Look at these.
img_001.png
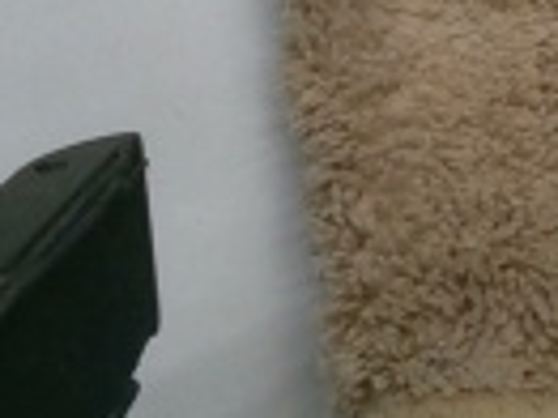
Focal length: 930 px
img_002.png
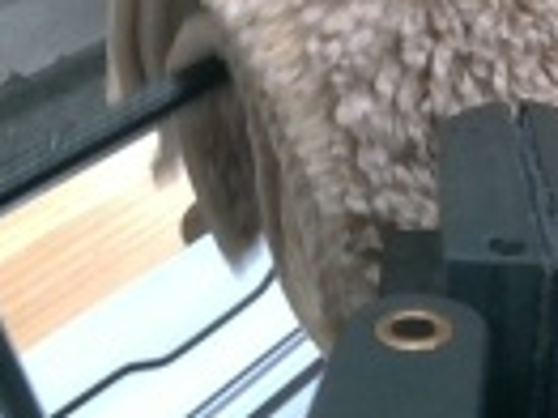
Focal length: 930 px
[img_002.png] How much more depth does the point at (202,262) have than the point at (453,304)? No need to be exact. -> Approximately 36 cm.
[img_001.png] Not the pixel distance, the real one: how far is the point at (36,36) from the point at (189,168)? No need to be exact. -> Approximately 4 cm.
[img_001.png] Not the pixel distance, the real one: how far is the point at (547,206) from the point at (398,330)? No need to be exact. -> Approximately 4 cm.
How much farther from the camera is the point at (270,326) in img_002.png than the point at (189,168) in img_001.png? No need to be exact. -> 26 cm.
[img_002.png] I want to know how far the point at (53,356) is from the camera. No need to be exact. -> Approximately 41 cm.
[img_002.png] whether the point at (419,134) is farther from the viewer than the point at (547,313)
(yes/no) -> Yes.
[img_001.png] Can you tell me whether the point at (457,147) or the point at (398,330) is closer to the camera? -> The point at (398,330).
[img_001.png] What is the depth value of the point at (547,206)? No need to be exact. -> Approximately 13 cm.
